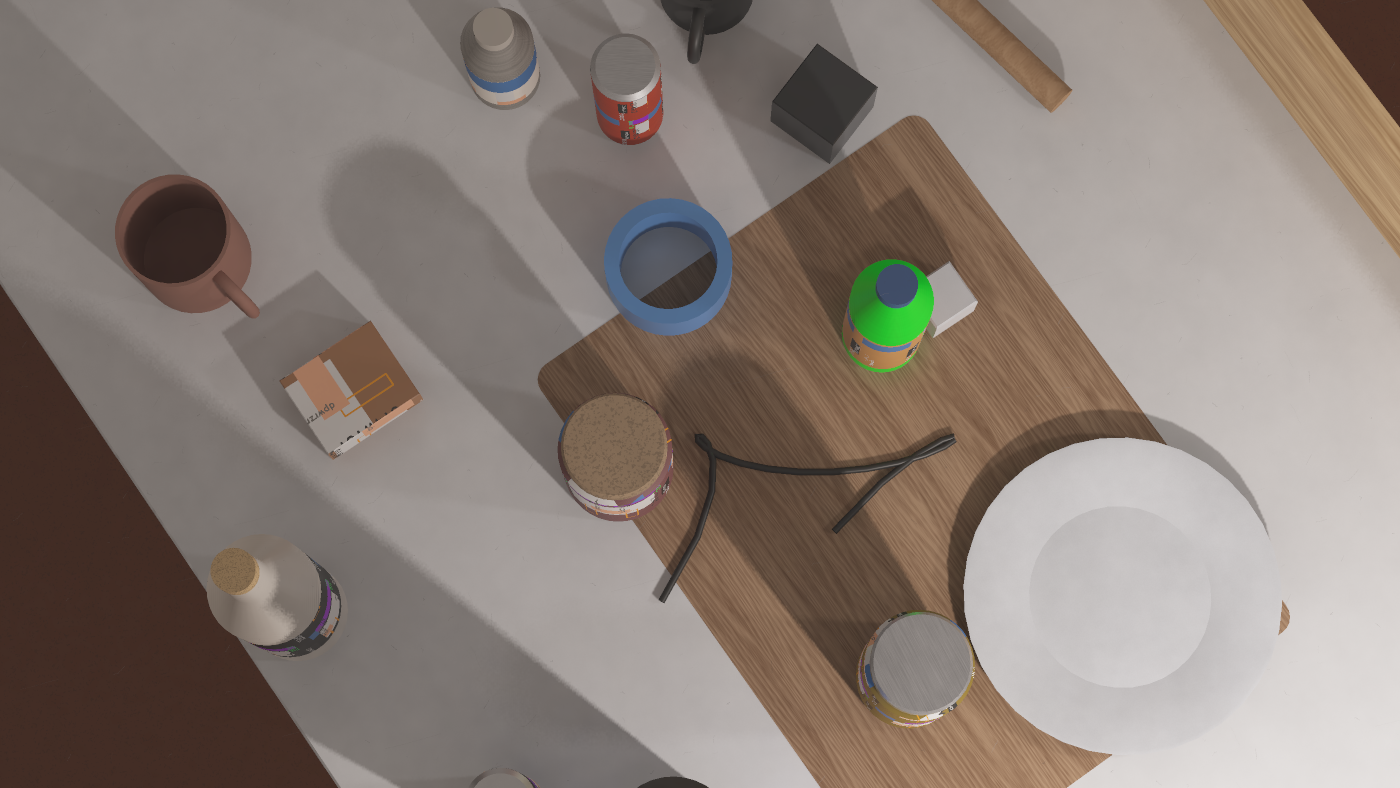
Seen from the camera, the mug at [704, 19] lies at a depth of 2.17 metres.
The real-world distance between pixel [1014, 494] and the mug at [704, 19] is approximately 0.44 metres.
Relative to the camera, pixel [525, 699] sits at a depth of 2.12 metres.
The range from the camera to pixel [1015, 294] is 2.17 metres.
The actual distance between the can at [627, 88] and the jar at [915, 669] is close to 0.48 metres.
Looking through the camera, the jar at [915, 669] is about 1.98 metres away.
